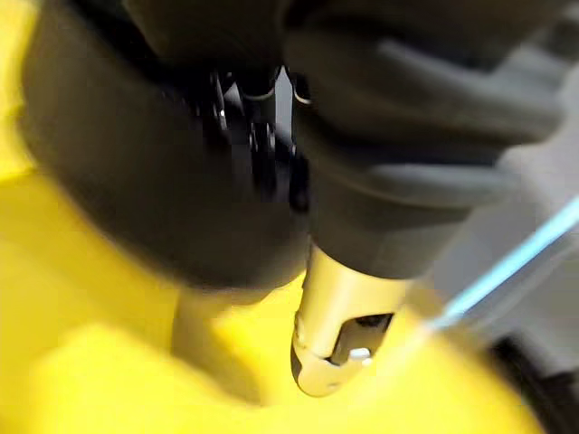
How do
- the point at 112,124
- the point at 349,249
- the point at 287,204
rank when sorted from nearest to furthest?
1. the point at 349,249
2. the point at 112,124
3. the point at 287,204

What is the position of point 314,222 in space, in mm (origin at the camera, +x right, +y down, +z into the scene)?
(4, -1, 65)

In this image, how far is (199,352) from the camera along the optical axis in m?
0.089

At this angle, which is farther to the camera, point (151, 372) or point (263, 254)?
point (263, 254)

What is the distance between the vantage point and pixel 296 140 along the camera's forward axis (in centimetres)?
5.8

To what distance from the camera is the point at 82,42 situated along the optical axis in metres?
0.084

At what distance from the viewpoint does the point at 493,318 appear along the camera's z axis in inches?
25.90

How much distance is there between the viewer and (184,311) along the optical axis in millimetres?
103

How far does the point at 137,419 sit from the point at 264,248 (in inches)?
2.41

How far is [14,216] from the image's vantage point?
109mm

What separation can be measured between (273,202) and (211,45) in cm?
6.2

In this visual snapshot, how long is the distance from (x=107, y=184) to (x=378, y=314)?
0.090m

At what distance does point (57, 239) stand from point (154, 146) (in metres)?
0.067

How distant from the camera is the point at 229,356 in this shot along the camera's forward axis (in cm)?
9.4

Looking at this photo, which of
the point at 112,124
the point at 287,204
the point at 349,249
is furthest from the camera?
the point at 287,204

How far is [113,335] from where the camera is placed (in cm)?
7.5

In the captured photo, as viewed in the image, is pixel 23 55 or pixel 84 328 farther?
pixel 23 55

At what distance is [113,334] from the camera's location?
7.5cm

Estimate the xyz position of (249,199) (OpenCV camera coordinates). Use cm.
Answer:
(-1.9, -1.0, 10.6)

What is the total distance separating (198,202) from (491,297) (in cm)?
76.1

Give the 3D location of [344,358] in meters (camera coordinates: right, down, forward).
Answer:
(0.014, 0.040, 0.082)

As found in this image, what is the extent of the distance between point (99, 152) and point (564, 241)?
852 millimetres

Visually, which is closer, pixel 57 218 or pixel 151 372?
pixel 151 372
